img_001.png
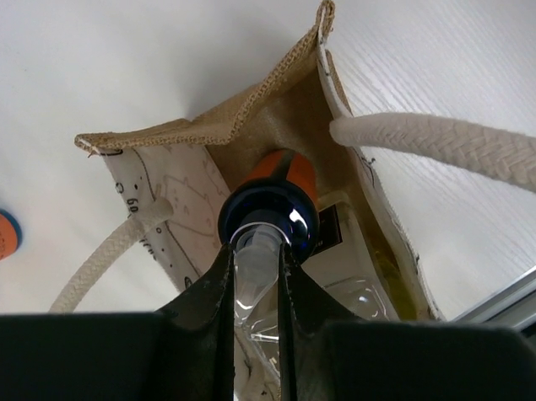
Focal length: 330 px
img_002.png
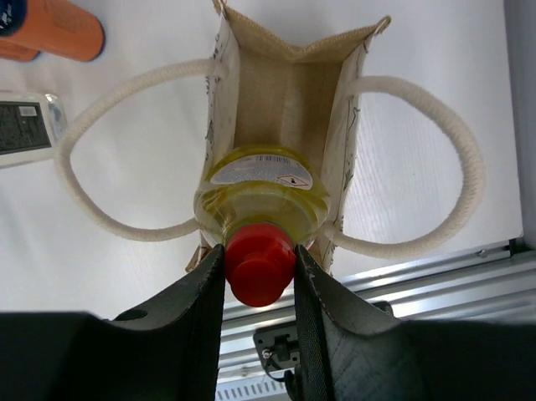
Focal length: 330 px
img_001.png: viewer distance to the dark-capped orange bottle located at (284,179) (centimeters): 18.0
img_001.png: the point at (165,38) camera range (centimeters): 28.1
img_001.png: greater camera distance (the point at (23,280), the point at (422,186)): point at (23,280)
